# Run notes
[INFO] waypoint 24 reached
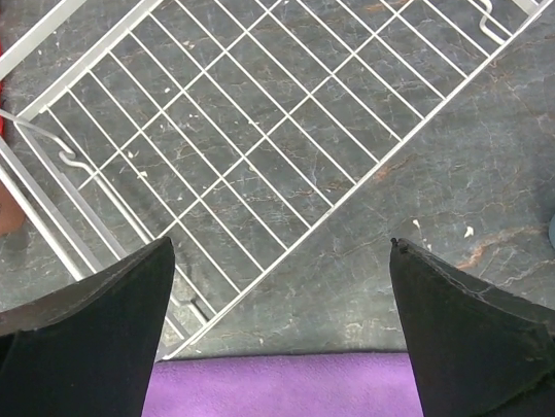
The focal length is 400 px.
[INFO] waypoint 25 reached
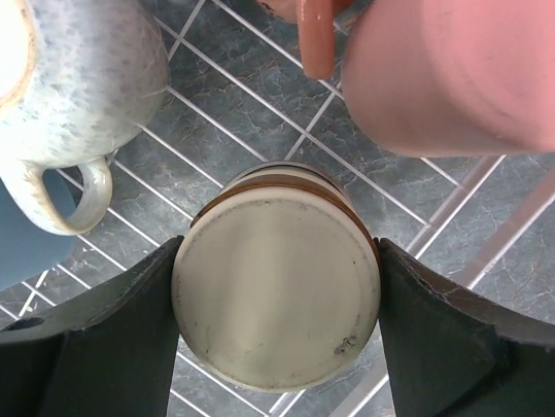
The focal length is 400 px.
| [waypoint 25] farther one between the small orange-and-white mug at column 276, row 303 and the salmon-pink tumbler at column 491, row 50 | the small orange-and-white mug |
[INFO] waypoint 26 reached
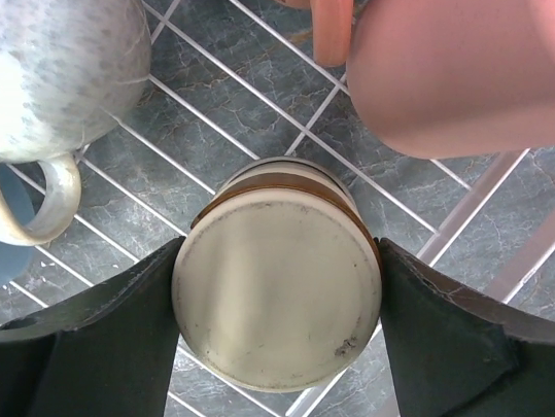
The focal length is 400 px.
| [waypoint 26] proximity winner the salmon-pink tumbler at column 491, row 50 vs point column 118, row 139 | the salmon-pink tumbler at column 491, row 50 |
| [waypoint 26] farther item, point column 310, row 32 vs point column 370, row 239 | point column 310, row 32 |
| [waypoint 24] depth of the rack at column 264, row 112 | 16 inches |
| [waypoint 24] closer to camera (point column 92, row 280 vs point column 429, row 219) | point column 92, row 280 |
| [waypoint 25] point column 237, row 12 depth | 10 inches |
